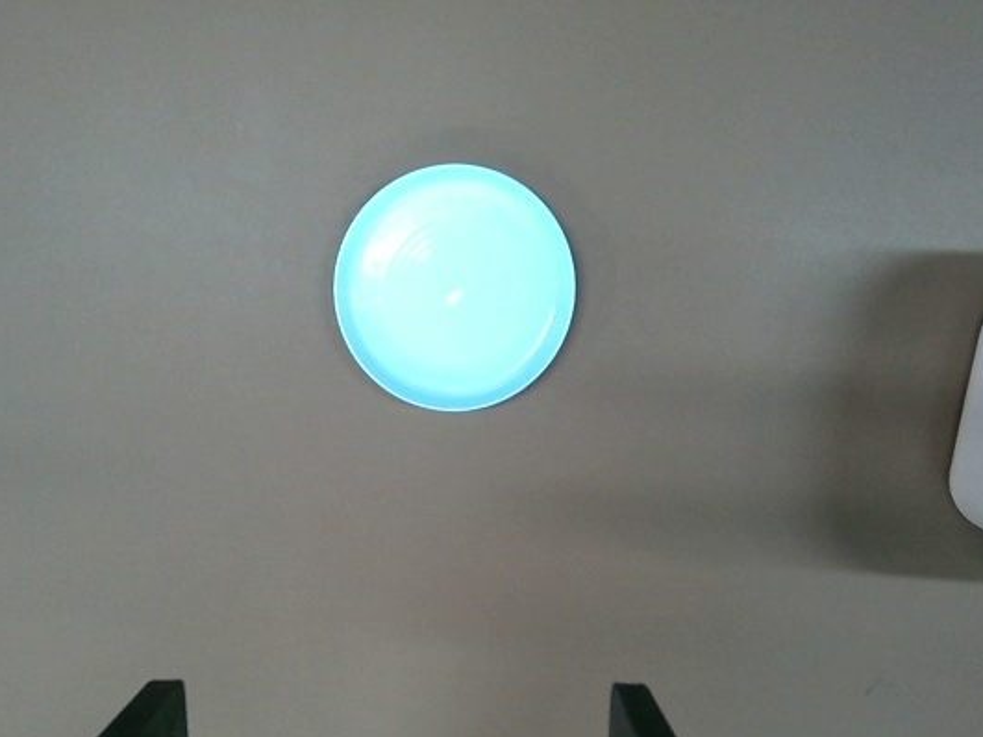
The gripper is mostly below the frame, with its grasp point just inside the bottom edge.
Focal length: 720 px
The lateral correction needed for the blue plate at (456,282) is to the right.
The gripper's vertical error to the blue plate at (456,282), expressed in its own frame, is 159mm up.
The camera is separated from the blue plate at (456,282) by 558mm.
